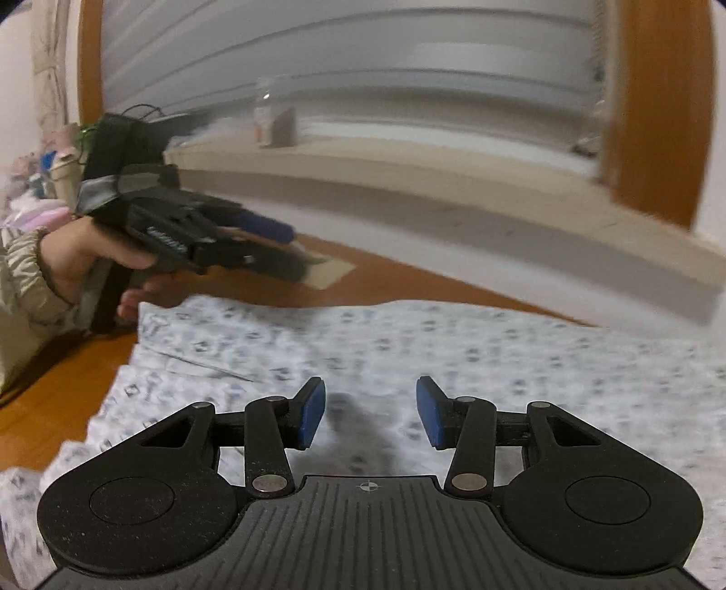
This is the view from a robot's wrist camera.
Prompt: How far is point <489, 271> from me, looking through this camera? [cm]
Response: 30.4 centimetres.

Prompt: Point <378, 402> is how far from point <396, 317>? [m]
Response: 0.072 metres.

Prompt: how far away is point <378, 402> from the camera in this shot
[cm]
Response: 17.7 centimetres.

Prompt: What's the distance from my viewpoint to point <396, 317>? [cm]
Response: 23.2 centimetres.

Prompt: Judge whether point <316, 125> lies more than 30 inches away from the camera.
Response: No.

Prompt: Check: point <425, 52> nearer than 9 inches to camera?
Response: No.

